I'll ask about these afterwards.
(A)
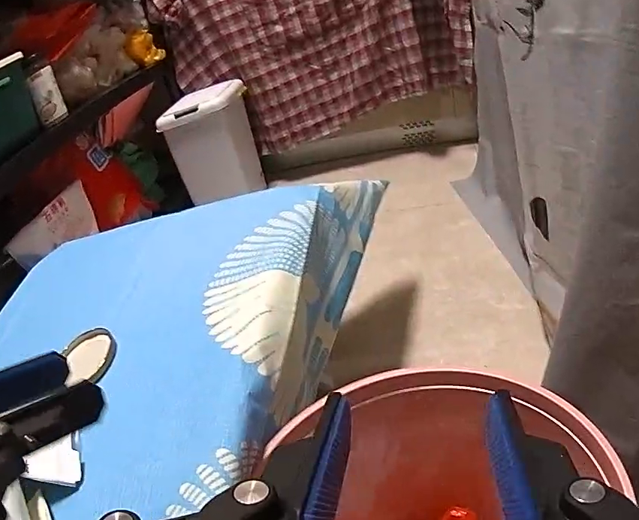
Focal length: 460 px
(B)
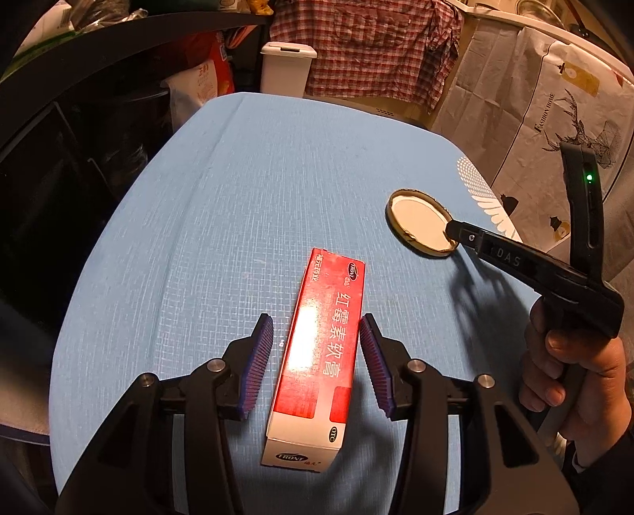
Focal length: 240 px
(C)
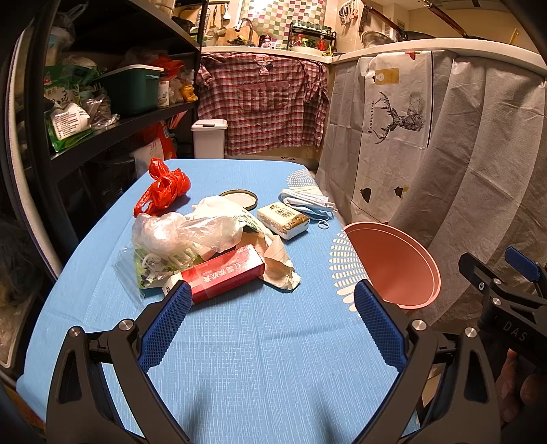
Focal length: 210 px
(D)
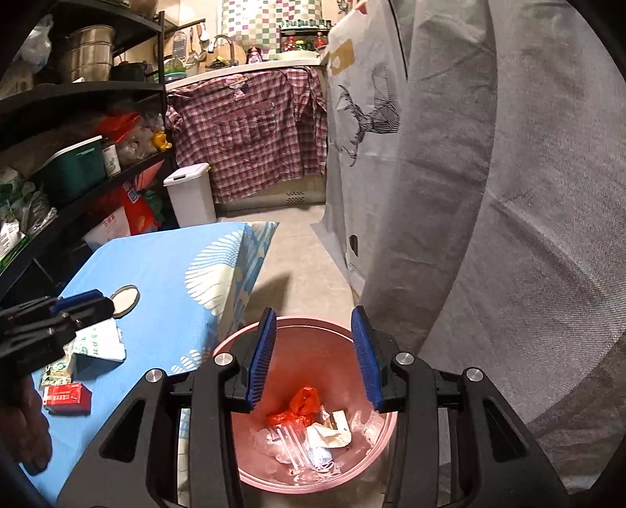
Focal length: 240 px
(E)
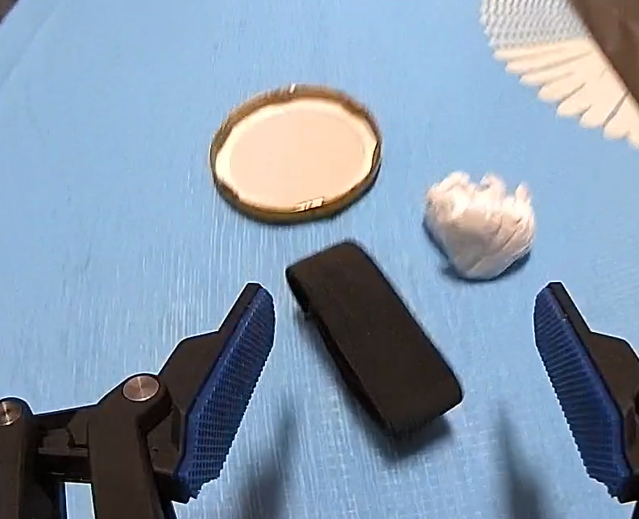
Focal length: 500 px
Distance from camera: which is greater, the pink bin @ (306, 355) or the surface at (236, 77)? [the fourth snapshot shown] The surface at (236, 77)
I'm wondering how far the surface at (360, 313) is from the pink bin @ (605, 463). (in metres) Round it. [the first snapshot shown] 0.60 m
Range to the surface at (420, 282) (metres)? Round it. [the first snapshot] 0.84 m
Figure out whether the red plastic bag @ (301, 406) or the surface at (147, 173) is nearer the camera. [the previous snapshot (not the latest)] The red plastic bag @ (301, 406)
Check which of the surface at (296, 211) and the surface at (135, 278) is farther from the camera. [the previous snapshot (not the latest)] The surface at (296, 211)
